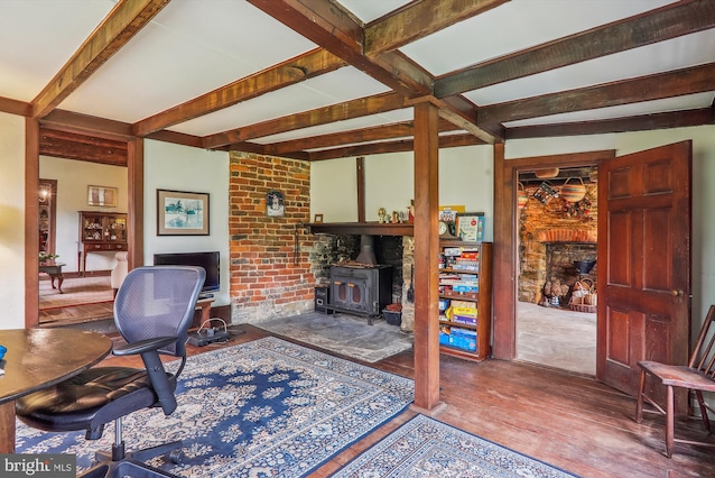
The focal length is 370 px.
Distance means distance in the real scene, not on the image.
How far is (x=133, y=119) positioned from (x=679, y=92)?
484cm

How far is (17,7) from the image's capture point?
194 centimetres

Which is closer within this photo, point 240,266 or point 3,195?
point 3,195

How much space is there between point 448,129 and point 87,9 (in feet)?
9.71

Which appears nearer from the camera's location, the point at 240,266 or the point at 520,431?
the point at 520,431

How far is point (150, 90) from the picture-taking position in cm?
310

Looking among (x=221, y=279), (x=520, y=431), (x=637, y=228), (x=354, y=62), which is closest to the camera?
(x=354, y=62)

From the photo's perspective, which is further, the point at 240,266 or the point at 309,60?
the point at 240,266

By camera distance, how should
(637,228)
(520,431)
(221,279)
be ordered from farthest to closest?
(221,279) > (637,228) > (520,431)

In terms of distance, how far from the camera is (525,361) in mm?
3840

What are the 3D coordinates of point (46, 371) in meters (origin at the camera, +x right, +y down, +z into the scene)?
(-1.17, 0.50, 1.38)

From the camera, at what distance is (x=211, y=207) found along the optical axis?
490cm

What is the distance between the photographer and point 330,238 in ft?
20.3

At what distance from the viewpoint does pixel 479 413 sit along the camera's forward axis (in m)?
2.68

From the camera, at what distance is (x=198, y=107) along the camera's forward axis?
10.8ft

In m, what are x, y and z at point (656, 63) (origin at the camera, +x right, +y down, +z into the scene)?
(1.89, -1.11, 2.34)

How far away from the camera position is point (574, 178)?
6.19 metres

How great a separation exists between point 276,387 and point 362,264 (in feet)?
8.90

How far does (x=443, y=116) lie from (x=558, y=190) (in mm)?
4108

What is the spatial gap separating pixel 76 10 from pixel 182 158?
2741 mm

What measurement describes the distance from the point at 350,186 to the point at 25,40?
380cm

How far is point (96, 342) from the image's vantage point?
1762 millimetres

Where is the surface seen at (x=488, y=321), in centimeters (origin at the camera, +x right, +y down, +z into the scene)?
(141, 89, 400)
